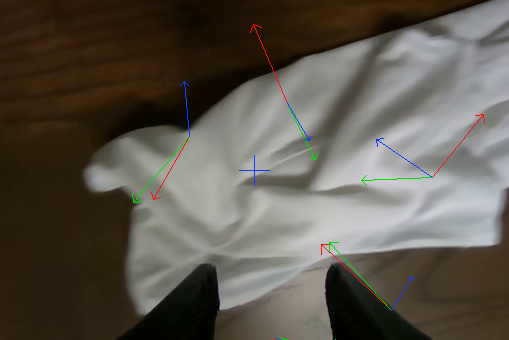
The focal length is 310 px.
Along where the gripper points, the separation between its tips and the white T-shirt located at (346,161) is 11.8 cm.
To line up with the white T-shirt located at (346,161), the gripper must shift right.
